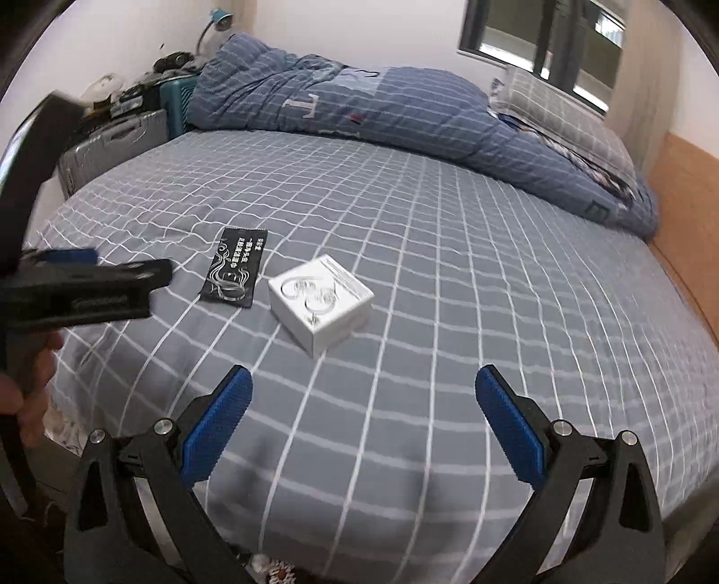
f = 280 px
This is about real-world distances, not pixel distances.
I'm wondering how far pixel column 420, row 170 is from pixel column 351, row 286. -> Roughly 22.5 in
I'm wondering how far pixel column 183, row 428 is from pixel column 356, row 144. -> Roughly 35.1 in
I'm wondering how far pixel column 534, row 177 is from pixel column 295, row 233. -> Roughly 31.0 in
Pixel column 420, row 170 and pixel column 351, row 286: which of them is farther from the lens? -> Pixel column 420, row 170
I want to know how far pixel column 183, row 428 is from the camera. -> Roughly 2.5 in
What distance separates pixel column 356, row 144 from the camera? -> Roughly 31.1 in
